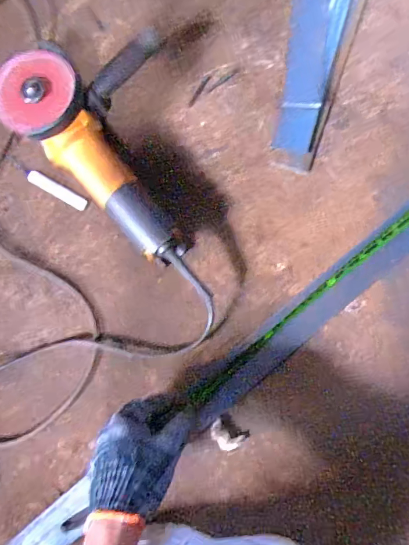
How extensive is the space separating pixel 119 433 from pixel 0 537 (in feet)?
0.852

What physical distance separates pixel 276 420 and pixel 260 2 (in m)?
0.564

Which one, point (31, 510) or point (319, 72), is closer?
point (31, 510)

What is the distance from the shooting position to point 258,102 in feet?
1.787

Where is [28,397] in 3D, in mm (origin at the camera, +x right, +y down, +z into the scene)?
(-233, 165, 532)

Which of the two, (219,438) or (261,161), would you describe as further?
(261,161)

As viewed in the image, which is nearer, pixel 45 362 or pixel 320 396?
pixel 320 396

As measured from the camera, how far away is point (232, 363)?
1.621ft

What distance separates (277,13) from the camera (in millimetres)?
564

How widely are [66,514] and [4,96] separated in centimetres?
50.1

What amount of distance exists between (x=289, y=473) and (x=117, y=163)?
0.425m

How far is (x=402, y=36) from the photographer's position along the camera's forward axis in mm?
549

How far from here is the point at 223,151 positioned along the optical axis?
536 millimetres

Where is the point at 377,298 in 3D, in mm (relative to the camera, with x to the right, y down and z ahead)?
(212, 32, 492)

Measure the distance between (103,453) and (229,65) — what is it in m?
0.507

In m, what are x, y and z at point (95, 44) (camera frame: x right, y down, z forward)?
(-0.154, -0.323, 0.569)

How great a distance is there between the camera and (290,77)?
21.44 inches

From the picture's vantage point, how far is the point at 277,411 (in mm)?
482

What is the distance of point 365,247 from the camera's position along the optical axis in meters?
0.499

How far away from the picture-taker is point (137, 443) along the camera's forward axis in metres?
0.376

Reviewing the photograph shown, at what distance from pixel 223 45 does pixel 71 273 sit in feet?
1.236
